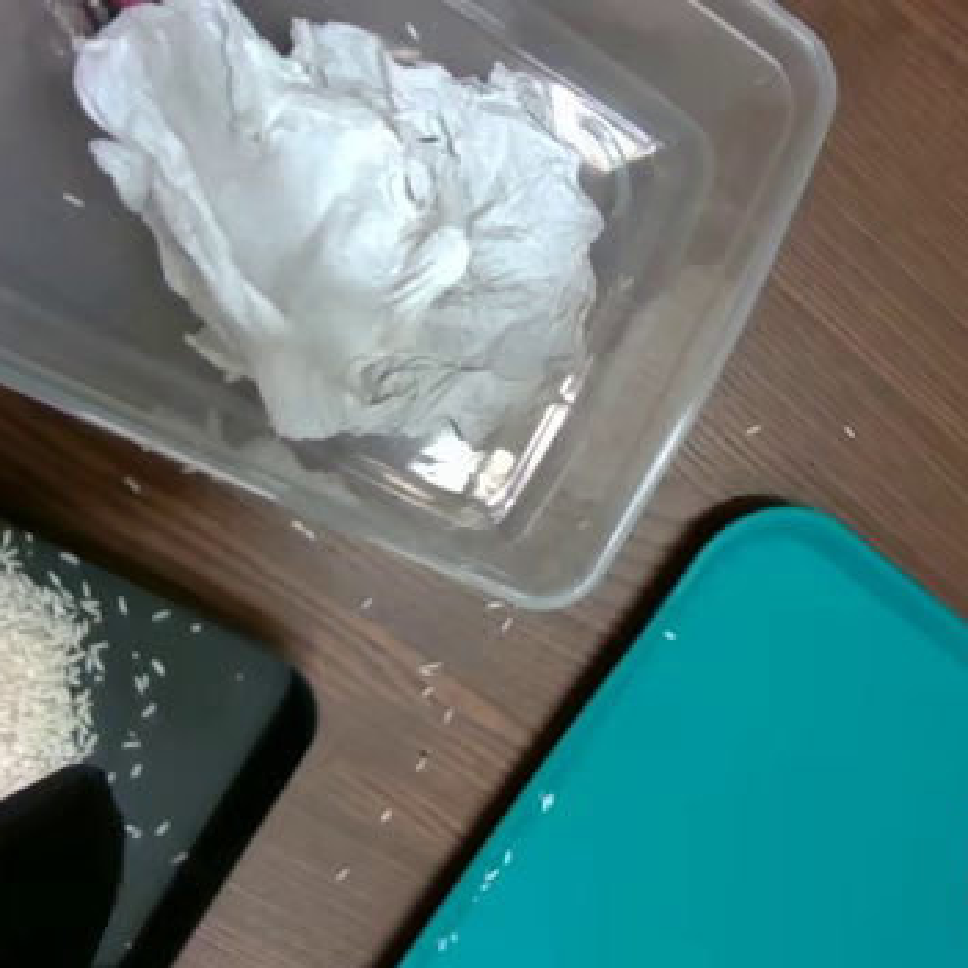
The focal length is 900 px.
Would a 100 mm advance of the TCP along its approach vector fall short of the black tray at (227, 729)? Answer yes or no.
yes
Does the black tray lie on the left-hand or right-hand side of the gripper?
left
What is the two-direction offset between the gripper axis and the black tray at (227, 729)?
125 mm left; 159 mm down
